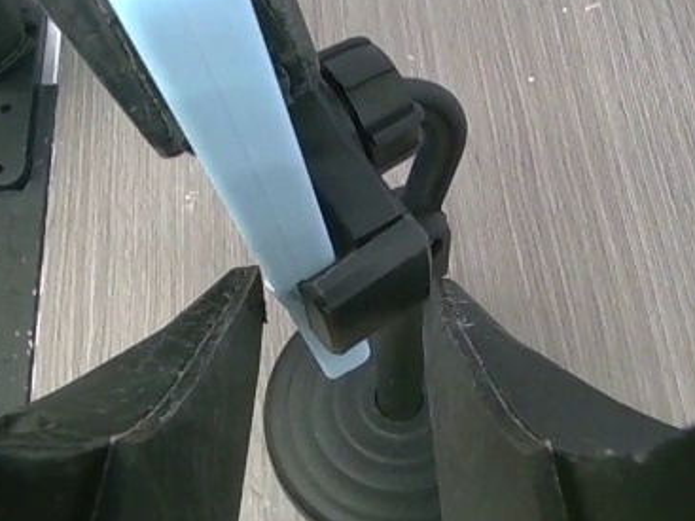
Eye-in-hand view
How far back from the lens is the small black round-based phone stand at (379, 461), in centimetres? Reply in plain English.

It's 32.6 cm away.

From where the camera is, is the spot at (273, 107) the more distant one compared to the spot at (510, 309)? Return a boolean.

False

If I'm looking through this camera, how far away is the spot at (214, 243), in centimetres? Reply in plain English.

I'd estimate 40.7 cm.

How far does the spot at (237, 173) lie from the point of view of this shot, in centimetres? Reply in plain English.

Close to 9.0 cm.

Let me know the depth of the spot at (112, 31). (Unit: centimetres) Reply in plain English.

8.9 cm or so.

the depth at the spot at (523, 359), in centimetres? Reply in plain English.

It's roughly 9.8 cm from the lens.

